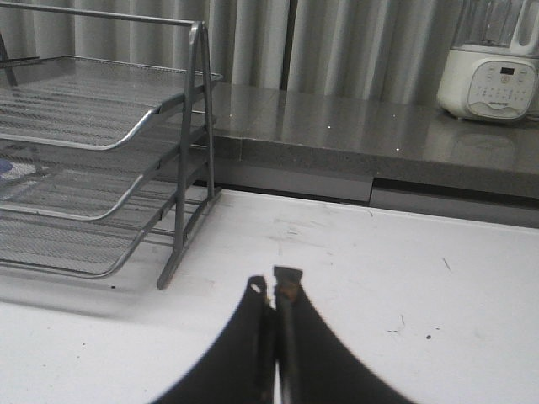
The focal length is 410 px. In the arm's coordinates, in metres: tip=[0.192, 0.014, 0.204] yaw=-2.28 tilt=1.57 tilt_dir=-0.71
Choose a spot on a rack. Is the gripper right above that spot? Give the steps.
Rack: pixel (83, 143)
Where the gripper would land: below the picture
Offset right in the picture ≈ -0.165 m
Offset up in the picture ≈ 0.258 m
Picture right, in the arm's axes = (cos(yaw), sin(yaw)) = (cos(-2.28), sin(-2.28)) = (-0.651, -0.759)
Picture up, in the arm's axes = (-sin(yaw), cos(yaw)) = (0.759, -0.651)
Move = offset right · picture right + offset up · picture up = -0.165 · (-0.651, -0.759) + 0.258 · (0.759, -0.651) = (0.303, -0.043) m
Goal = tip + move = (0.192, 0.014) + (0.303, -0.043) = (0.495, -0.029) m
Distance to move = √(0.303² + (-0.043)²) = 0.306 m
Lined up (within 0.02 m)? 0.306 ≥ 0.02, so no
